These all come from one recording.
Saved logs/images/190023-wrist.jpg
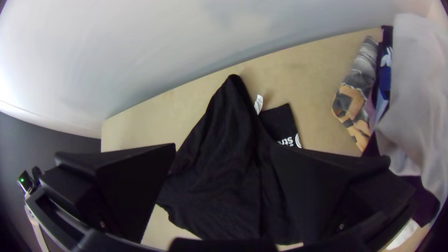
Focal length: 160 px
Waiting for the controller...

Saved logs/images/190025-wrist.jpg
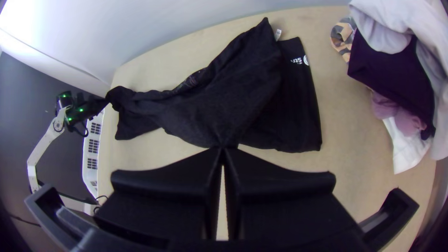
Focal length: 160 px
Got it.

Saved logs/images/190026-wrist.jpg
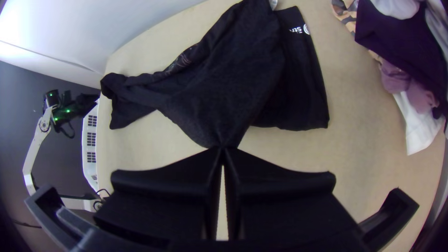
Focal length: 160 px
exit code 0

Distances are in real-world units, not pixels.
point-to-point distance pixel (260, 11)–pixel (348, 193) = 14 in
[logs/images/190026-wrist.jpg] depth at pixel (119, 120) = 18 in
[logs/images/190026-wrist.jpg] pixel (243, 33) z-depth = 11 in
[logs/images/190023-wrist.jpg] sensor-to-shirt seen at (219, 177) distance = 10 in
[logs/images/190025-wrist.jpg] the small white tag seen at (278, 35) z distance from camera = 12 in
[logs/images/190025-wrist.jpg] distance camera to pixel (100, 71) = 30 in
